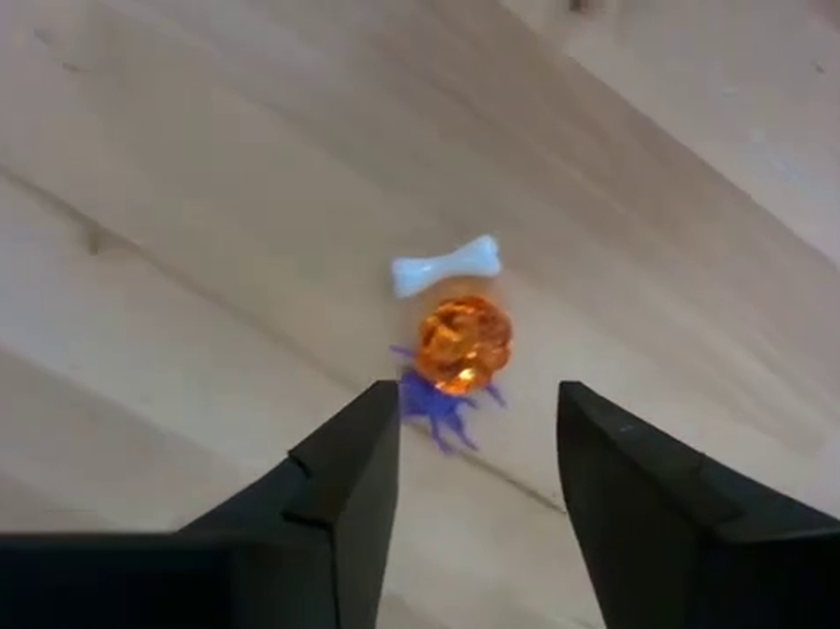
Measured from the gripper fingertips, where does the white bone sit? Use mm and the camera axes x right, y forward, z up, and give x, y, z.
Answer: [-7, 23, 29]
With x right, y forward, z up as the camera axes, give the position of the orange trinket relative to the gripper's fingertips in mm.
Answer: [-4, 23, 12]
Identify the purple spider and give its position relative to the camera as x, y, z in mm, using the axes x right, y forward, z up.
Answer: [2, 150, -24]
